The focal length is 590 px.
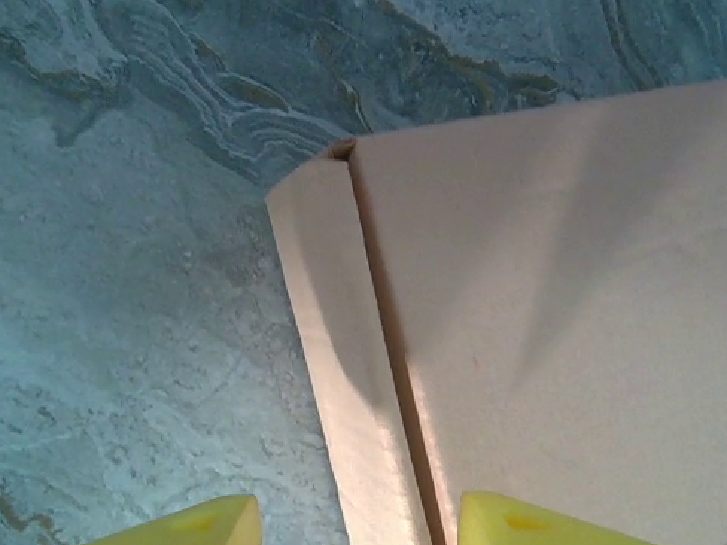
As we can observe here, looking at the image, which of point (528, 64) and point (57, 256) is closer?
point (57, 256)

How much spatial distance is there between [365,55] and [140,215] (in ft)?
0.224

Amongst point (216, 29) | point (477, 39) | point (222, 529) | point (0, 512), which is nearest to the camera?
point (222, 529)

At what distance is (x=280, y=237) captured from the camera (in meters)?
0.133

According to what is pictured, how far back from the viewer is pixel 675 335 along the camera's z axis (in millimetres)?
123

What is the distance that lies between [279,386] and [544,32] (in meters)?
0.127

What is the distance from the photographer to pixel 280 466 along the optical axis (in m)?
0.134

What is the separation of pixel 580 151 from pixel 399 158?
0.134 feet

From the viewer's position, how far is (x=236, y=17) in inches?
5.34

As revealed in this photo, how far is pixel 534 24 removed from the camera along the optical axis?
0.568 feet

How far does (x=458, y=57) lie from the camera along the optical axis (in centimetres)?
16.1

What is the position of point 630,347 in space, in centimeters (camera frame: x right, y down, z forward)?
(5.4, 1.5, 11.8)

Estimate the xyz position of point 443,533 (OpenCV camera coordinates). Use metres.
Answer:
(0.014, 0.046, 0.100)

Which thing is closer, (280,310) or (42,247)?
(42,247)

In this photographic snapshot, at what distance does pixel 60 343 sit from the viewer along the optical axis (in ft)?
0.381

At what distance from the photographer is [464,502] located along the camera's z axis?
0.085 metres

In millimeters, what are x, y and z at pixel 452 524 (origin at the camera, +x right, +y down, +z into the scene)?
(15, 44, 99)

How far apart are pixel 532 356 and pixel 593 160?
1.70 inches

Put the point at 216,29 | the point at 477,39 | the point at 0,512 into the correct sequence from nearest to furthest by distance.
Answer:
1. the point at 0,512
2. the point at 216,29
3. the point at 477,39

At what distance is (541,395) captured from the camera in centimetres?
10.9

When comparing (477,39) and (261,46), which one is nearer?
(261,46)

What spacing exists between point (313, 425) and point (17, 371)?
0.212 feet

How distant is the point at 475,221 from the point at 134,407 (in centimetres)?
8.0
